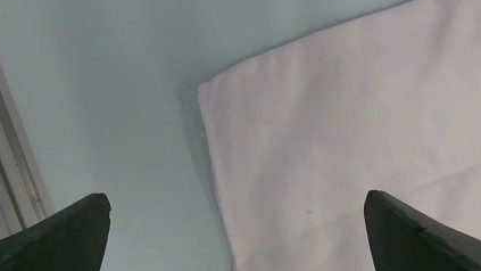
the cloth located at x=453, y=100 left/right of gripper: right
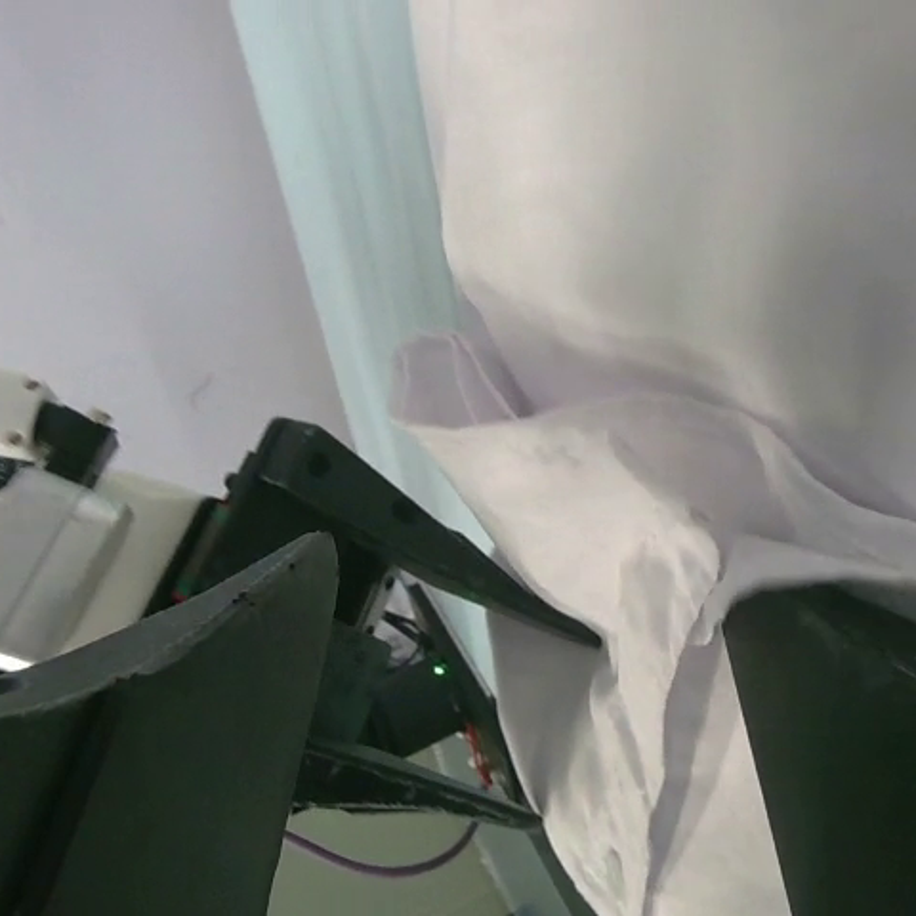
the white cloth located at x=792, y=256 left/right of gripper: right
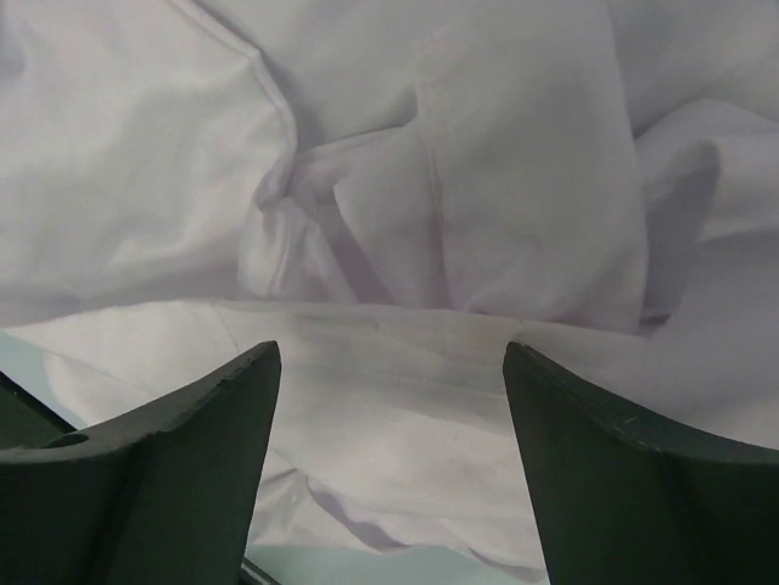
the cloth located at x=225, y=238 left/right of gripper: left
